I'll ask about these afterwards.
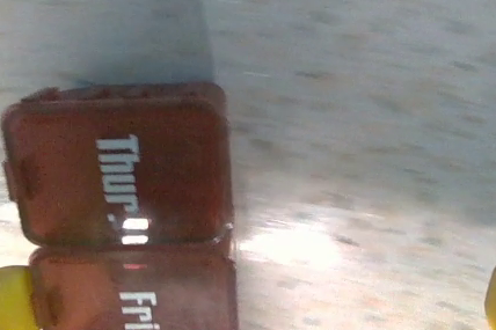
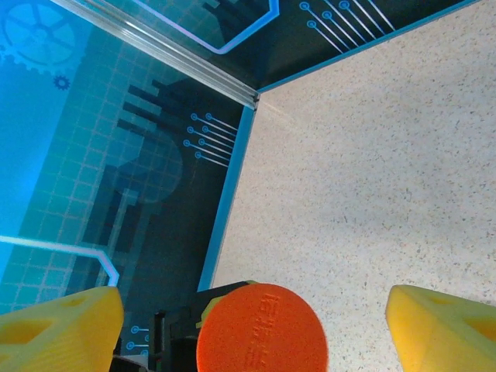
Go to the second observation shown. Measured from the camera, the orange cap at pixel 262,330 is 118 mm away.
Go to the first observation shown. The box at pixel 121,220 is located 32 mm from the end effector's fingertips.
